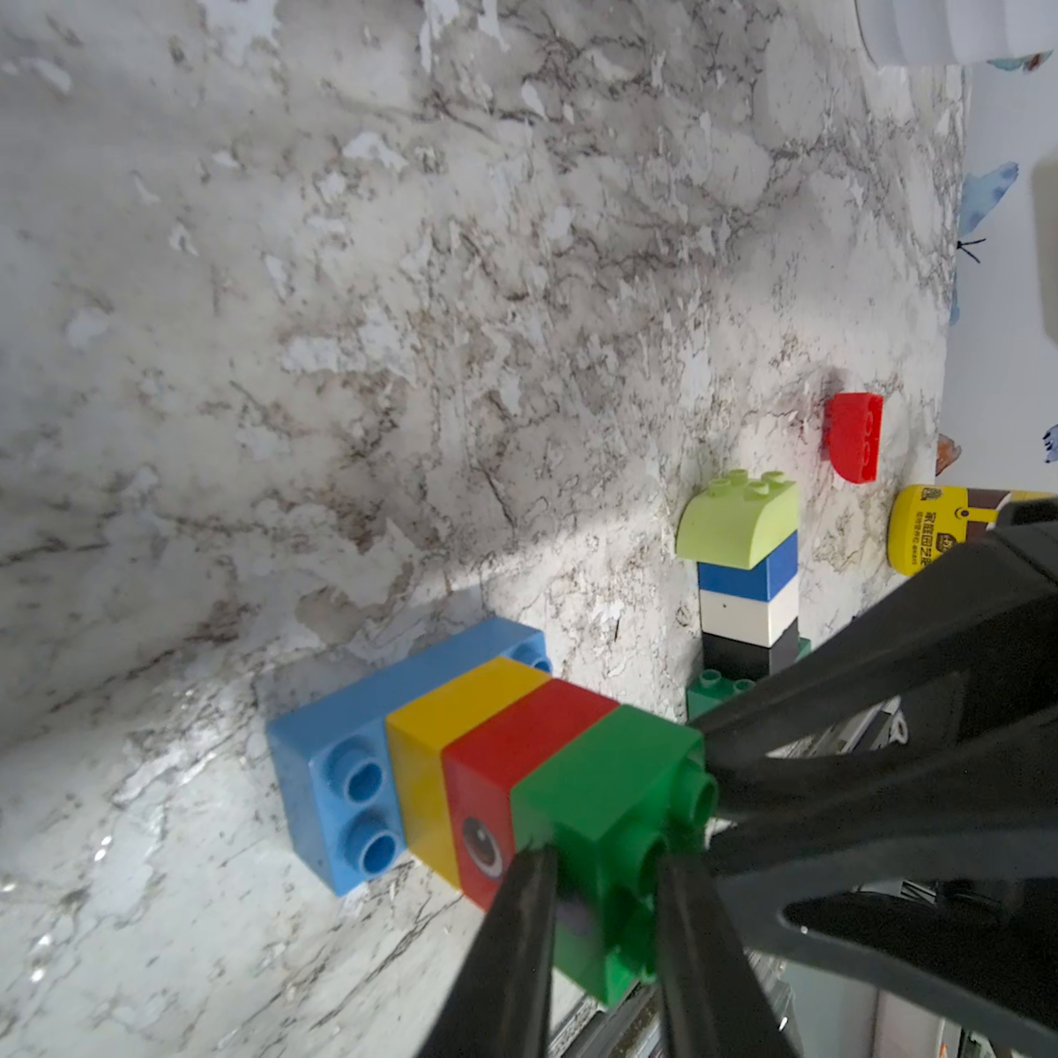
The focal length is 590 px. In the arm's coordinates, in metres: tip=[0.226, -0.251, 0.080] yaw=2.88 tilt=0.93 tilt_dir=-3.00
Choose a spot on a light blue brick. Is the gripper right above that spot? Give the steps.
Light blue brick: at (331, 736)
Spot straight below the gripper: (497, 818)
Gap right in the image ≈ -0.015 m
Gap up in the image ≈ 0.011 m
Image right, in the arm's axes = (cos(yaw), sin(yaw)) = (cos(2.88), sin(2.88)) = (-0.966, 0.259)
Image up, in the arm's axes = (-sin(yaw), cos(yaw)) = (-0.259, -0.966)
Move = gap right × image right + gap up × image up = -0.015 × (-0.966, 0.259) + 0.011 × (-0.259, -0.966) = (0.012, -0.015) m
Goal = tip + move = (0.226, -0.251) + (0.012, -0.015) = (0.238, -0.266) m
Length of the move = √(0.012² + (-0.015)²) = 0.019 m
Lined up (within 0.02 m)? 0.019 < 0.02, so yes
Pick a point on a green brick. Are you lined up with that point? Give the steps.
Green brick: at (619, 799)
Spot straight below the gripper: (497, 818)
Gap right in the image ≈ 0.003 m
Gap up in the image ≈ 0.012 m
Image right, in the arm's axes = (cos(yaw), sin(yaw)) = (cos(2.88), sin(2.88)) = (-0.966, 0.259)
Image up, in the arm's axes = (-sin(yaw), cos(yaw)) = (-0.259, -0.966)
Move = gap right × image right + gap up × image up = 0.003 × (-0.966, 0.259) + 0.012 × (-0.259, -0.966) = (-0.006, -0.011) m
Goal = tip + move = (0.226, -0.251) + (-0.006, -0.011) = (0.220, -0.262) m
Length of the move = √((-0.006)² + (-0.011)²) = 0.013 m
Lined up (within 0.02 m)? 0.013 < 0.02, so yes
